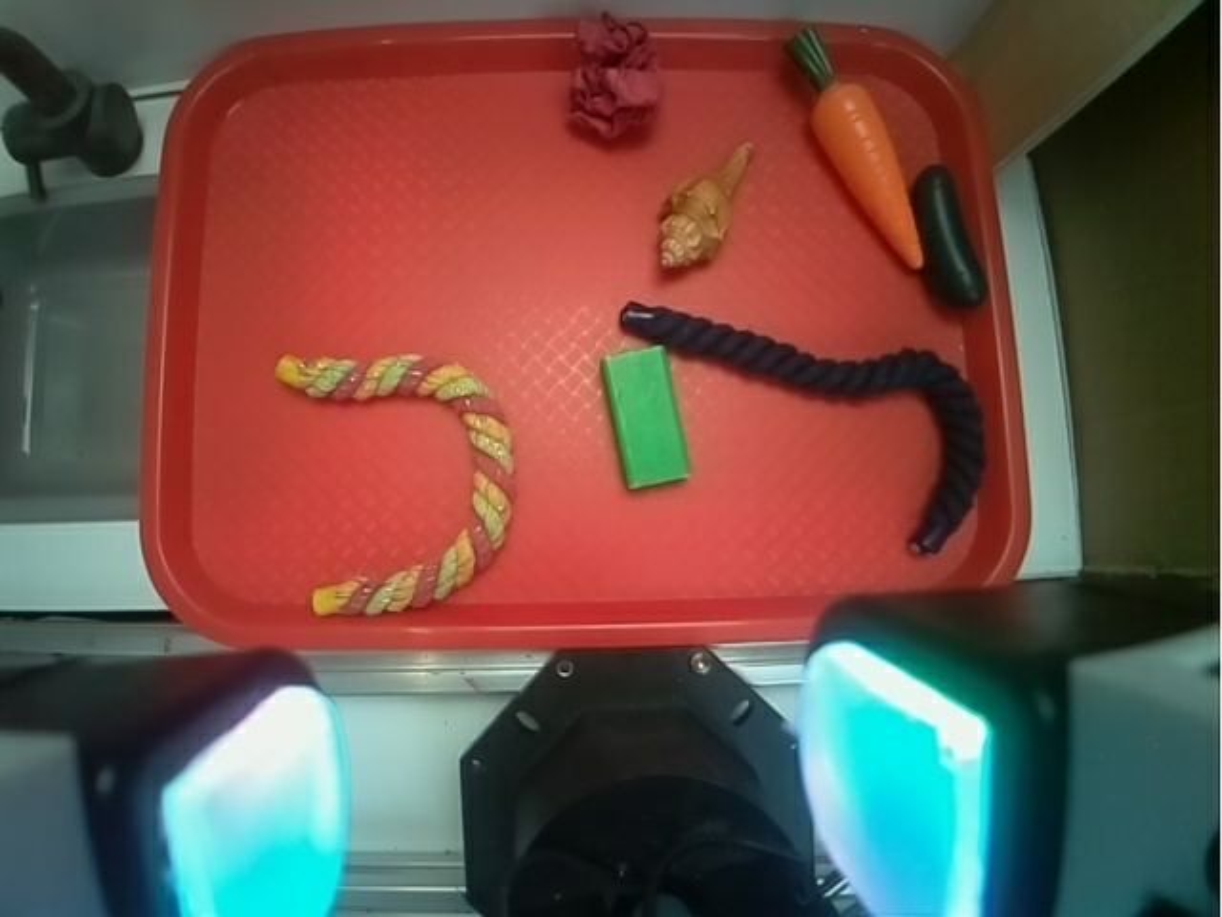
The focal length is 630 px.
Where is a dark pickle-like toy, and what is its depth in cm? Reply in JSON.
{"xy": [949, 234], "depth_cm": 28.2}
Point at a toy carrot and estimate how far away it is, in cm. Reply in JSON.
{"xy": [860, 155], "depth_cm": 28.7}
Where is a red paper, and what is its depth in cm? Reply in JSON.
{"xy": [615, 79], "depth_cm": 28.8}
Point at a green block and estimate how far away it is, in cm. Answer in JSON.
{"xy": [648, 419], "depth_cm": 28.5}
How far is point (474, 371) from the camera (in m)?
0.30
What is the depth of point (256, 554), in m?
0.29
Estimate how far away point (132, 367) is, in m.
0.30
